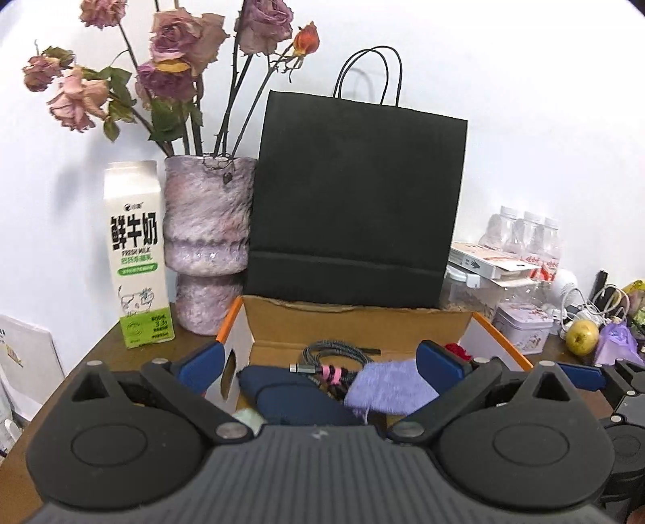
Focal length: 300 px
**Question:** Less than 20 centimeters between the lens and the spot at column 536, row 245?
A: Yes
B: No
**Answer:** B: No

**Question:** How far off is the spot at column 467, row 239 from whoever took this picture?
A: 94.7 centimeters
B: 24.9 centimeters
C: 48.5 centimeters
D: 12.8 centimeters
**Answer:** C: 48.5 centimeters

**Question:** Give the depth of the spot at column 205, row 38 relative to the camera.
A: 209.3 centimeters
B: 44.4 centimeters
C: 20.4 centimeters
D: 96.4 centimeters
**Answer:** C: 20.4 centimeters

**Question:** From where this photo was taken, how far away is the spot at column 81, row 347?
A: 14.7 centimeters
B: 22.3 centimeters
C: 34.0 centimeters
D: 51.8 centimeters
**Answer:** D: 51.8 centimeters

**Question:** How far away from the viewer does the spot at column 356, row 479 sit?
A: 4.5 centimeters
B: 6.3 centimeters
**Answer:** A: 4.5 centimeters

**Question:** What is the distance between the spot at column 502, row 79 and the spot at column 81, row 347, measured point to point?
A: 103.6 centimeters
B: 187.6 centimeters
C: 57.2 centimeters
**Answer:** A: 103.6 centimeters

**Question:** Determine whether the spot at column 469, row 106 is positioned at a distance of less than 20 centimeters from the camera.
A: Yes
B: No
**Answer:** B: No

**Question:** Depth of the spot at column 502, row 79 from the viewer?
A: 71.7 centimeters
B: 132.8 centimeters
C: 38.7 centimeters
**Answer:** C: 38.7 centimeters

